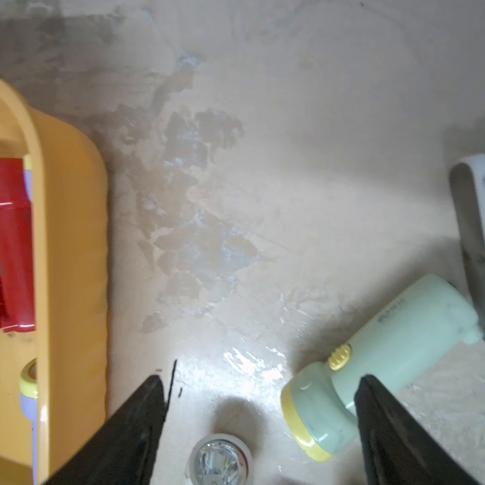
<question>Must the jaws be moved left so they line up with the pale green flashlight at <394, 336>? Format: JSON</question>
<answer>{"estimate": false}</answer>
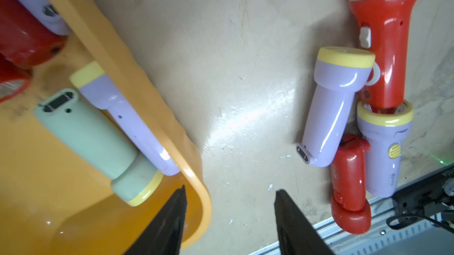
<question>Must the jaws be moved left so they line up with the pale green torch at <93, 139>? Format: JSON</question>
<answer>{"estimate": true}</answer>
